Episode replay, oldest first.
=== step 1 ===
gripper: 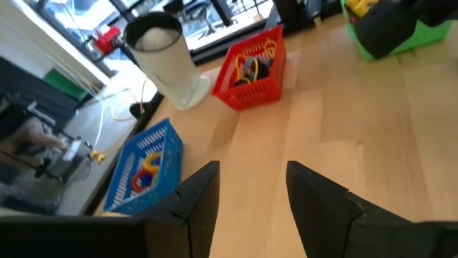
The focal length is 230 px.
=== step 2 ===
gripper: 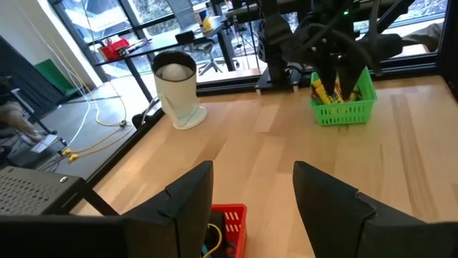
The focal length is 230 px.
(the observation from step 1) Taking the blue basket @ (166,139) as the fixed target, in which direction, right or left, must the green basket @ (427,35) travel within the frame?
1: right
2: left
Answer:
2: left
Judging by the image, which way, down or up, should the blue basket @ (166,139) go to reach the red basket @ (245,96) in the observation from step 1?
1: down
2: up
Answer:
2: up
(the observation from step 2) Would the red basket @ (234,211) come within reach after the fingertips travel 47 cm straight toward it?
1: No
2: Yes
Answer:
2: Yes
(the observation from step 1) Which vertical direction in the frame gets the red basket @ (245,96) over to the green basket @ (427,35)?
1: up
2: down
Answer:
1: up
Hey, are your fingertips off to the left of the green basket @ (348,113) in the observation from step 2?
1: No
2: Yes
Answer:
2: Yes
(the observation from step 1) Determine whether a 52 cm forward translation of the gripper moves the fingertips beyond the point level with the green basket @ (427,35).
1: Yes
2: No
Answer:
1: Yes
